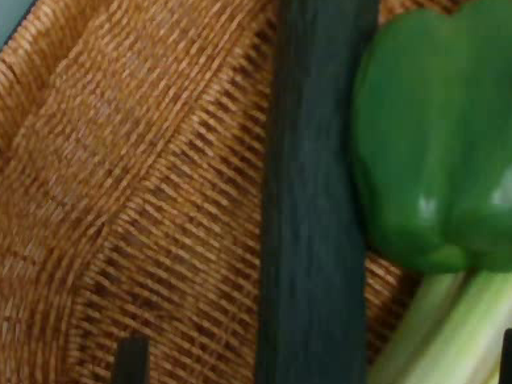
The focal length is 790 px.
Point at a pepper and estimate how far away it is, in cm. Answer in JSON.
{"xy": [462, 92], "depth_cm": 24.4}
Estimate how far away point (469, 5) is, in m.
0.255
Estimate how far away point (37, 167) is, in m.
0.295
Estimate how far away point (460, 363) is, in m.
0.264
